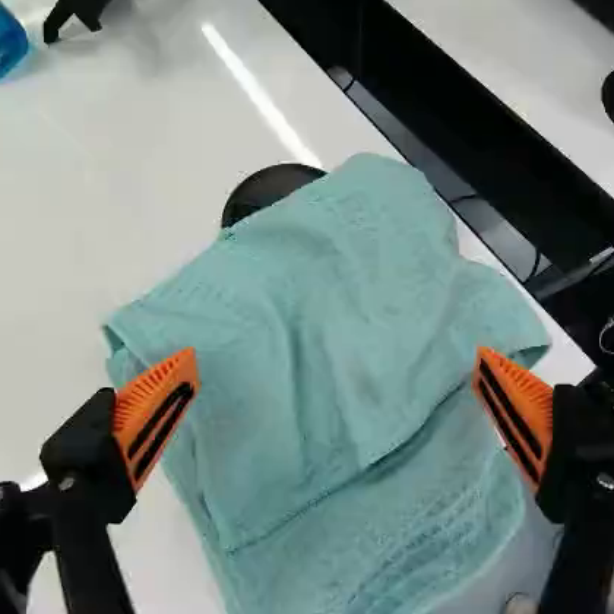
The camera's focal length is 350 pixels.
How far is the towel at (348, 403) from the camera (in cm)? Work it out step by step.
True size ≈ 20.7 cm
Edges: (244, 219), (452, 586)
Size in pixels = √((452 - 244)² + (586 - 219)²) = 422 px
Depth = focal length · true size / size in pixels = 350 · 20.7 / 422 = 17.2 cm
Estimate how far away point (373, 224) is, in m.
0.194
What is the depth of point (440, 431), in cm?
16.3
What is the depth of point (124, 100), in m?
0.271
